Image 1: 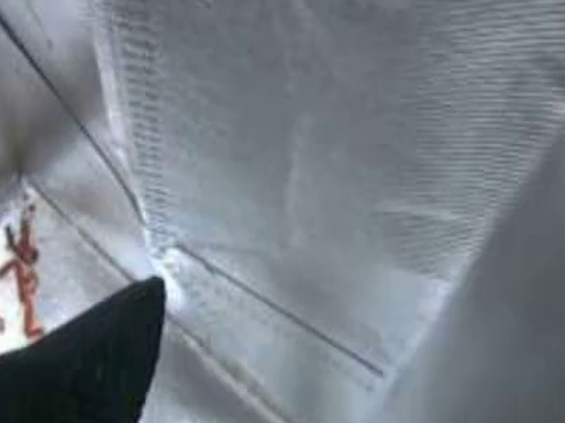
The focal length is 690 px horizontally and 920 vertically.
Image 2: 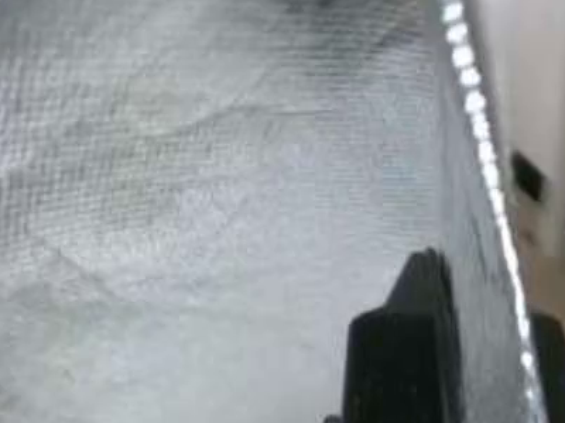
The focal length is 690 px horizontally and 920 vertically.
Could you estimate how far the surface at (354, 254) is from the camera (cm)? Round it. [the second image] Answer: 18 cm
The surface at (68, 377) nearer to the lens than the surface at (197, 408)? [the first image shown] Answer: yep
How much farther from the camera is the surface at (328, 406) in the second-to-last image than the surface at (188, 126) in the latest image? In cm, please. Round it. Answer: 12 cm
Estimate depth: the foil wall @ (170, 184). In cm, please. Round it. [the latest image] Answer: 18 cm
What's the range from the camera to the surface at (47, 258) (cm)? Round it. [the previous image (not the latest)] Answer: 33 cm
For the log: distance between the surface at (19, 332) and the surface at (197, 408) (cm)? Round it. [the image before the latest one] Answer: 8 cm
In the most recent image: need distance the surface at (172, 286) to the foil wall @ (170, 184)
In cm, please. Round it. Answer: 2 cm
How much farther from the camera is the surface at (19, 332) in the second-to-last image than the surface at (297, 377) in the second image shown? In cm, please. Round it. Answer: 13 cm
